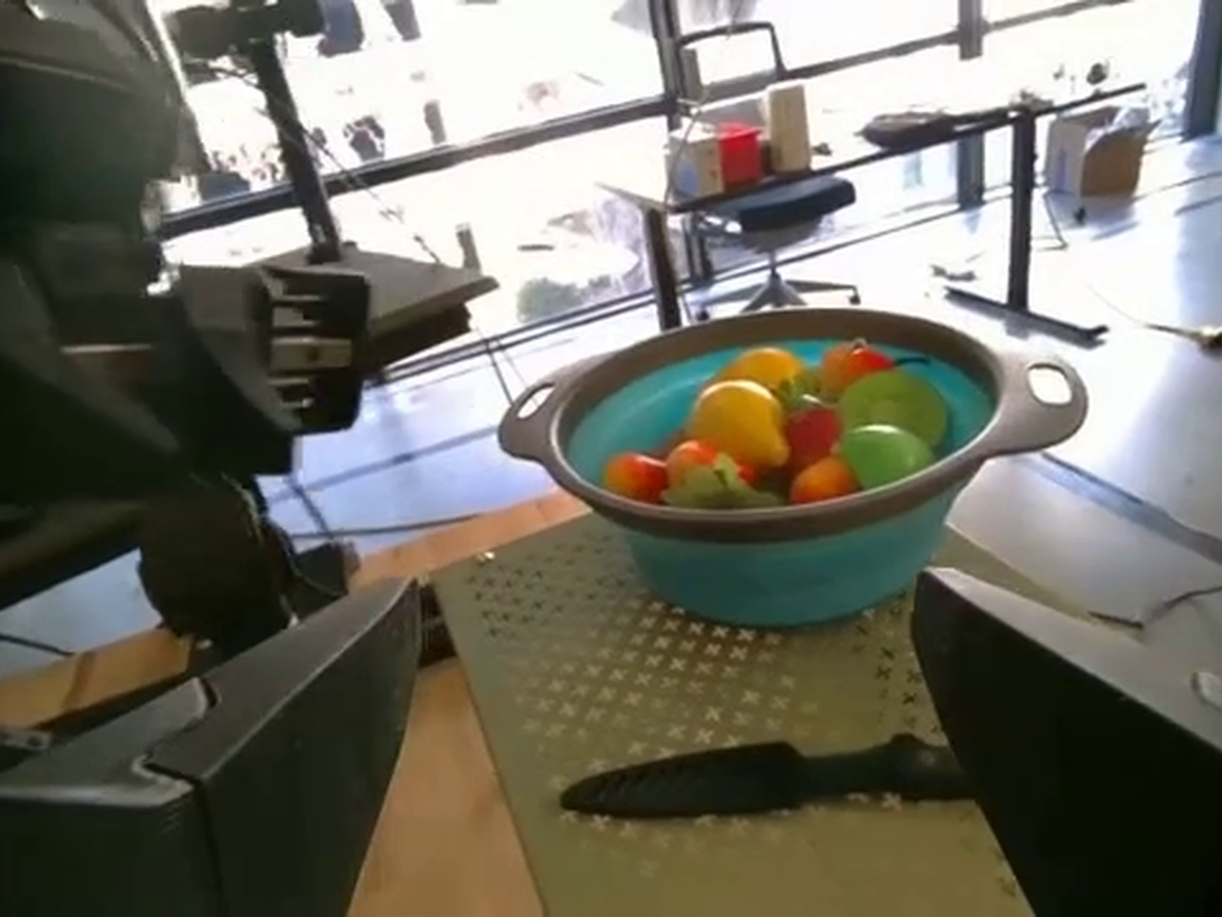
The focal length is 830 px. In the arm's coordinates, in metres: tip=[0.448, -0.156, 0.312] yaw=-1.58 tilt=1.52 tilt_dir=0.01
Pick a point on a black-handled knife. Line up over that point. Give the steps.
Black-handled knife: pixel (780, 770)
Going straight down, the gripper lands: below the image
Gap right in the image: about 0.017 m
Gap up in the image: about 0.119 m
Image right, in the arm's axes = (cos(yaw), sin(yaw)) = (cos(-1.58), sin(-1.58)) = (-0.009, -1.000)
Image up, in the arm's axes = (-sin(yaw), cos(yaw)) = (1.000, -0.009)
Move = gap right * image right + gap up * image up = 0.017 * (-0.009, -1.000) + 0.119 * (1.000, -0.009) = (0.119, -0.018) m
Target = tip + move = (0.448, -0.156) + (0.119, -0.018) = (0.567, -0.174) m
Distance to move = sqrt(0.119^2 + (-0.018)^2) = 0.120 m
Lined up before moving (within 0.02 m)? 0.120 >= 0.02, so no
